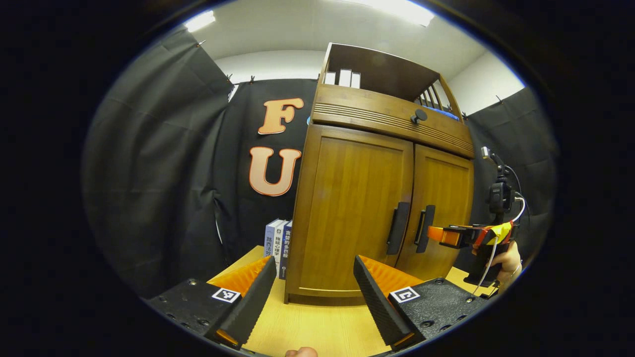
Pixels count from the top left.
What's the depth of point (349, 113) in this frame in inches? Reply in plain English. Approximately 13.5 inches.
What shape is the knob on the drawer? The drawer knob is round.
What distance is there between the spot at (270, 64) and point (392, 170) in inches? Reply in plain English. The distance is about 53.1 inches.
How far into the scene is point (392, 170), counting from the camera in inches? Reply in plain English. I'd say 13.2 inches.
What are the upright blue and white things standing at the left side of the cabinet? They are books.
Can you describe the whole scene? A wooden cabinet stands on a light wooden surface in front of black curtains, with two large letters hanging to its left and some books beside it. The jaws of a gripper reach in from the bottom, and a hand holds another device with orange parts at the right.
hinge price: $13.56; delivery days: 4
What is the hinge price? The hinge price is $13.56.
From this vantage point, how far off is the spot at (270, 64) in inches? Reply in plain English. Around 36.9 inches.
